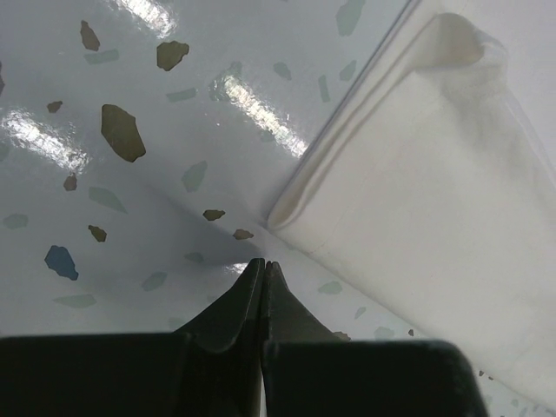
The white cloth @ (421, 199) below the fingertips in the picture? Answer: No.
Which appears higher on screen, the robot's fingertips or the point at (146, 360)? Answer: In the image, the robot's fingertips appear higher than the point at (146, 360).
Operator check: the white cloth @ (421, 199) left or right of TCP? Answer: Right, as far as I can tell.
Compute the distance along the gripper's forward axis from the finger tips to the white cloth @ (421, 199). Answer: It's 4.1 cm.
